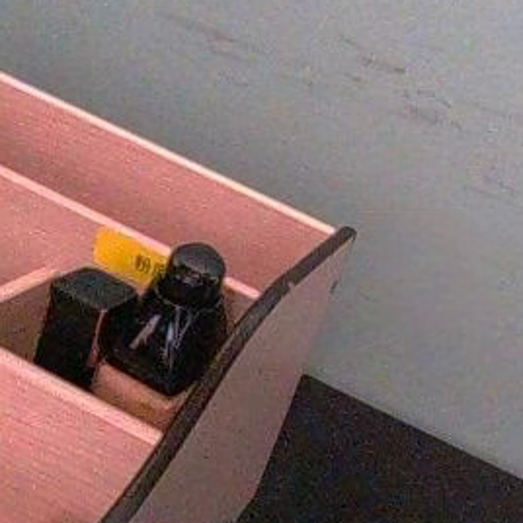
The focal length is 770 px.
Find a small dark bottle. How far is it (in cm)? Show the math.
Pixel: (170, 340)
Opposite edges: (145, 383), (219, 255)
Size in pixels = sqrt((219 - 145)**2 + (383 - 255)**2) = 148 px
Real size ~ 4.2 cm
Distance from the camera = focal length * real size / size in pixels = 770 * 4.2 / 148 = 21.9 cm
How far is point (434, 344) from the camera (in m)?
0.438
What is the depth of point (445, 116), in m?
0.392
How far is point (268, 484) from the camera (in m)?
0.365
